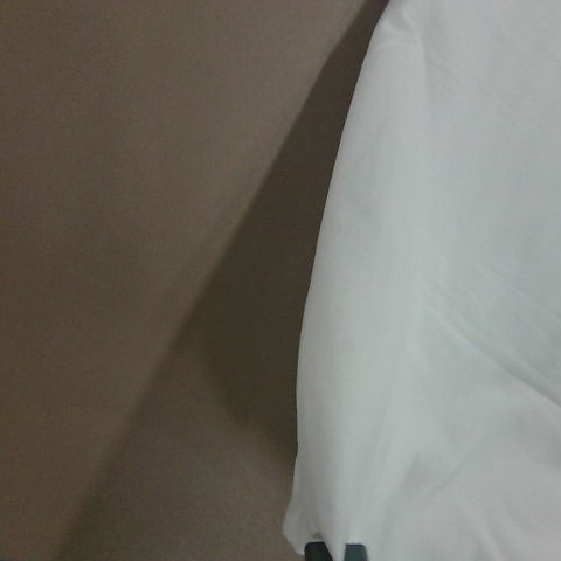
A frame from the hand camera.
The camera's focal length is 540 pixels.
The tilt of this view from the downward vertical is 24°.
